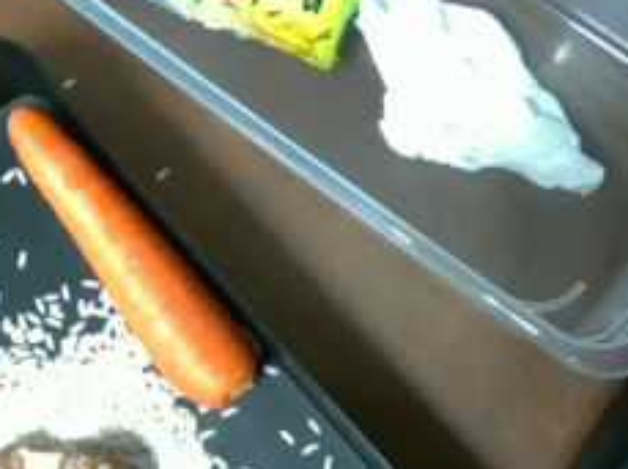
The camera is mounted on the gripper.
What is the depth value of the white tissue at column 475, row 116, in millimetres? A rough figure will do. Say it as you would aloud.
Three hundred sixteen millimetres
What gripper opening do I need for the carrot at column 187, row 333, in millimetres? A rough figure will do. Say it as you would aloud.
Twenty-six millimetres
